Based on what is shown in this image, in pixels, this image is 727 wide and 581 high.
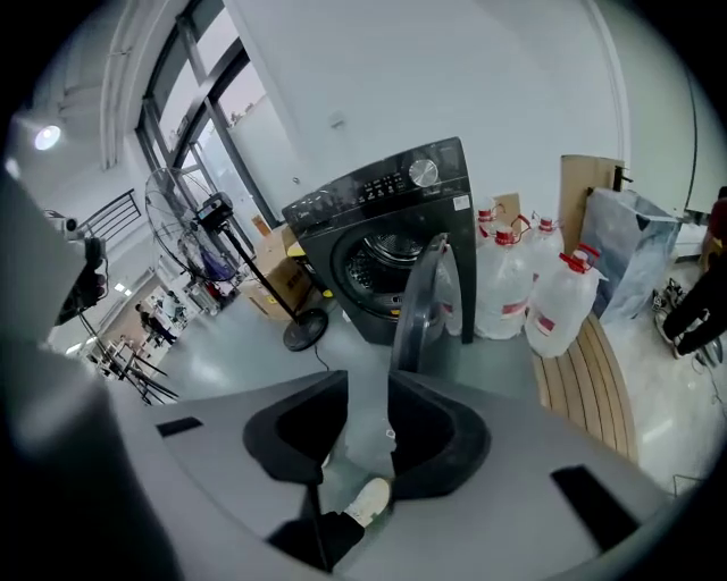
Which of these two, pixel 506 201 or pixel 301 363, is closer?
pixel 506 201

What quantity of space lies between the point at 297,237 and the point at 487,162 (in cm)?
111.0

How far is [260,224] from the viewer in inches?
61.96

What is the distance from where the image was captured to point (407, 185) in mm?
373

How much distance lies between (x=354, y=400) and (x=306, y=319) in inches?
31.51

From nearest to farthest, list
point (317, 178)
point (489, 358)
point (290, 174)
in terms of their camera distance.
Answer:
1. point (489, 358)
2. point (317, 178)
3. point (290, 174)

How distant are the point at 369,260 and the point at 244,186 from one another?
6.782 feet

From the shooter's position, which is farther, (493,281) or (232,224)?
(232,224)

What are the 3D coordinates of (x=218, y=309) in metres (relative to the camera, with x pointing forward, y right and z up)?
(2.676, -2.829, -0.368)

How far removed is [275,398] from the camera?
61 mm

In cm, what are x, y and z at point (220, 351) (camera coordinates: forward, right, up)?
(164.4, -176.3, -74.1)

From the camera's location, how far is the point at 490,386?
581 mm

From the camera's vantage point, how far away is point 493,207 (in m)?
0.685

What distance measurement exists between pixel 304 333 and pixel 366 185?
1156 millimetres

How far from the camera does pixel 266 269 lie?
1.356 metres

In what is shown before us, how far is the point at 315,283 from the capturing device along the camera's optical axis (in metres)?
1.522

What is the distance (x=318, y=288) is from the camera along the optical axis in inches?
61.92

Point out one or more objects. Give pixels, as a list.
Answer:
- door (424, 300)
